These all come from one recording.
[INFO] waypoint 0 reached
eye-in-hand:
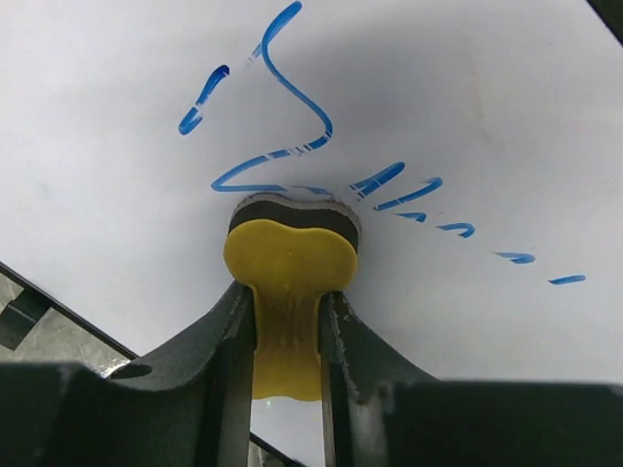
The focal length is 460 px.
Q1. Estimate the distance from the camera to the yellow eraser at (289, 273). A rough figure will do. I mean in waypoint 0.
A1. Roughly 5 inches

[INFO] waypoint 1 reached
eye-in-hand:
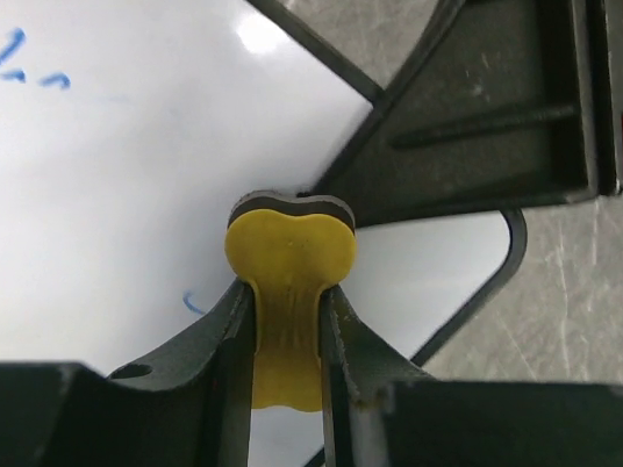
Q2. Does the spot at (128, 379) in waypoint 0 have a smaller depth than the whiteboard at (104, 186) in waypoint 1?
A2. Yes

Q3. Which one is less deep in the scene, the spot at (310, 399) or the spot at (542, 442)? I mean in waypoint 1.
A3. The spot at (542, 442)

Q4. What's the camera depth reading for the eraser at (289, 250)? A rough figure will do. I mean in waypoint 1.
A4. Roughly 5 inches

